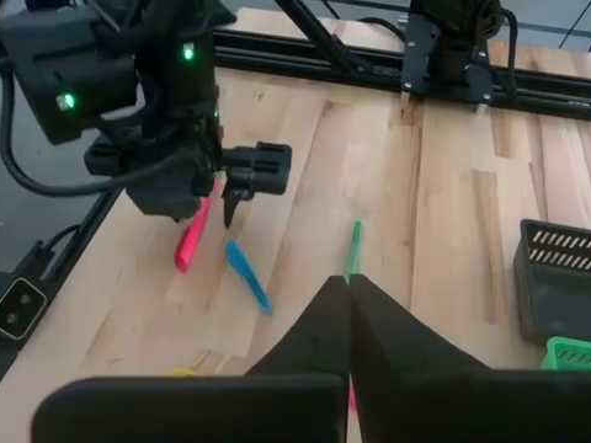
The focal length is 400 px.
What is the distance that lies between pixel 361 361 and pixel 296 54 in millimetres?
606

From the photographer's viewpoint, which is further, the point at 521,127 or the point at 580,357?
the point at 521,127

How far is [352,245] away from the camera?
417 mm

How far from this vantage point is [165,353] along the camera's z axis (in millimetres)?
352

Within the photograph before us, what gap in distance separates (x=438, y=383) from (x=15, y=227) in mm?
1715

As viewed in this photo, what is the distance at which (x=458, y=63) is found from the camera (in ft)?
1.728

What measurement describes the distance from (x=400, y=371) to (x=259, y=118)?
0.513 metres

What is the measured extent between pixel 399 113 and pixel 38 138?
169.9cm

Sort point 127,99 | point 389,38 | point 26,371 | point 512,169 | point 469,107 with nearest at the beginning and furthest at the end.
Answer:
1. point 127,99
2. point 26,371
3. point 512,169
4. point 469,107
5. point 389,38

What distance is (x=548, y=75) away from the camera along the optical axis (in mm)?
578

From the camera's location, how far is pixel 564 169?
19.18 inches

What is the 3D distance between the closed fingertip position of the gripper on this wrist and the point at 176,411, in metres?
0.077

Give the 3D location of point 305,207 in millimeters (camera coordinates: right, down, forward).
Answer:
(12, -16, 450)

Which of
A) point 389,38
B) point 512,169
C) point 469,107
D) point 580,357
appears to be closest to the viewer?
point 580,357

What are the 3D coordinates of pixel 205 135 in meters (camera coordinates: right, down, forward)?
(-0.069, -0.066, 0.309)

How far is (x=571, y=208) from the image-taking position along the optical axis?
0.450 metres

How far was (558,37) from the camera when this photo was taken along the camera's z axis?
2332 millimetres

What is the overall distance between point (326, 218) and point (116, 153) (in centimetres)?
22.0

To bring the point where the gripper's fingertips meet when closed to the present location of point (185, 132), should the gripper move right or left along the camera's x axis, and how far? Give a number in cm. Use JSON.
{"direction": "left", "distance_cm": 9.4}

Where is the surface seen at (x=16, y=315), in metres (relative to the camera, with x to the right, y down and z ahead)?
(-0.236, 0.080, 0.342)

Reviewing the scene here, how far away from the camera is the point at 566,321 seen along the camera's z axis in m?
0.365

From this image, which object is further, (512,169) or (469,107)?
(469,107)

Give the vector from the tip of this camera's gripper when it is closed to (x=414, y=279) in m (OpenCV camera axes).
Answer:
(0.105, 0.039, 0.286)

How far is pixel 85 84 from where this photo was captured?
0.813 ft

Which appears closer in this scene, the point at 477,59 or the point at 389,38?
the point at 477,59

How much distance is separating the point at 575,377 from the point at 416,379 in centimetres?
2.4

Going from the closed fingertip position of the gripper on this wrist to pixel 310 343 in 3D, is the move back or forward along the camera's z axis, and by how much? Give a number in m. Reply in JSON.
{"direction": "back", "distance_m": 0.042}
